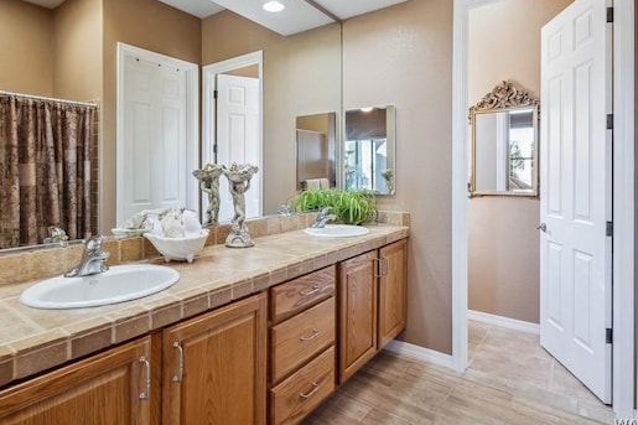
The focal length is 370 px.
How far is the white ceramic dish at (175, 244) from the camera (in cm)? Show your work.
Edges: (144, 236), (208, 233)
Real size ≈ 26.4 cm
Apparent size = √((208 − 144)² + (236 − 233)²) = 64 px
Distance from the camera = focal length × real size ÷ apparent size = 370 × 26.4 ÷ 64 = 152.6 cm
